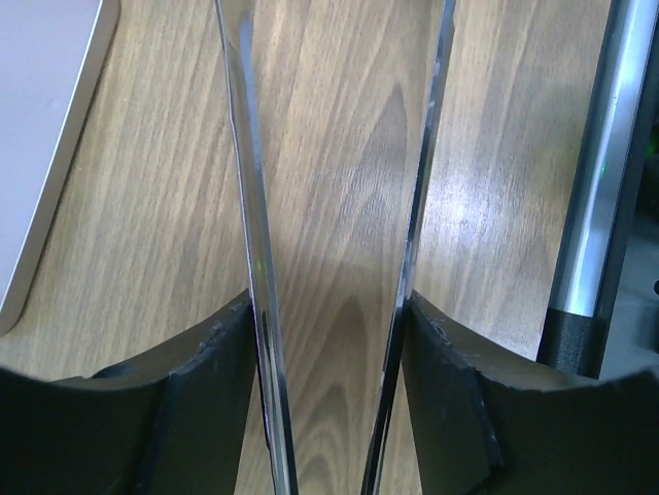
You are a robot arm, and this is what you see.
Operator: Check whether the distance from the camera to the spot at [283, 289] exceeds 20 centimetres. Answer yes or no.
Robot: no
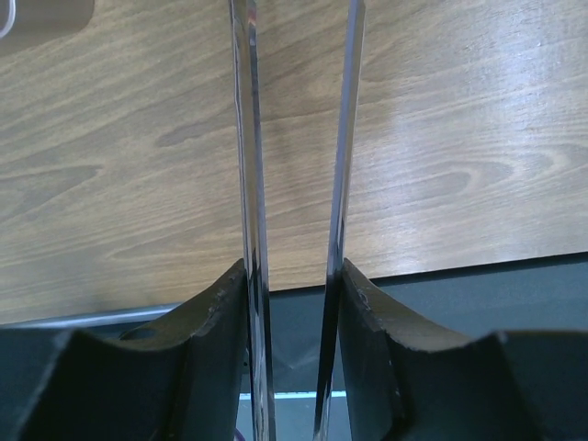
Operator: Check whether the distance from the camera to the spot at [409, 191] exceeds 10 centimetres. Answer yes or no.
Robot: yes
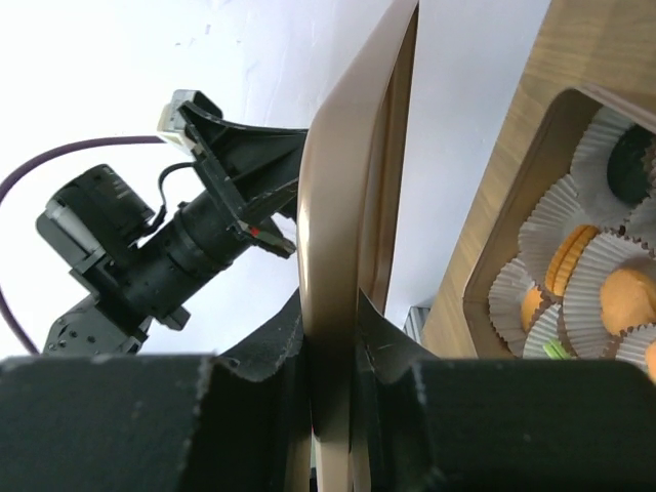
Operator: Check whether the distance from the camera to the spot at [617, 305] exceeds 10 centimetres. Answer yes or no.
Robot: yes
